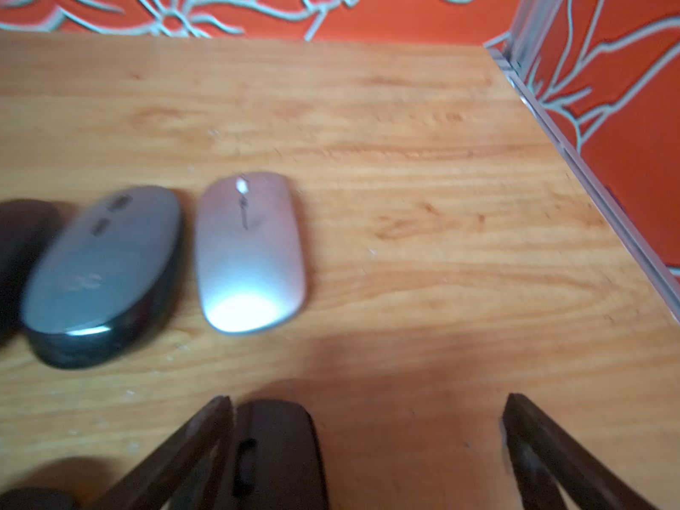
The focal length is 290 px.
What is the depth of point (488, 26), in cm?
42.3
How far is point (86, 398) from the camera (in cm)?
13.4
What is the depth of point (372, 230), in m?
0.199
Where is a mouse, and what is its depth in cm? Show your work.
Location: (251, 280)
Endpoints: (195, 260), (300, 244)
Size in the image = √((300 - 195)² + (260 - 244)²) = 106 px
Real size ≈ 5.8 cm
Depth = focal length · real size / size in the image = 290 · 5.8 / 106 = 15.9 cm
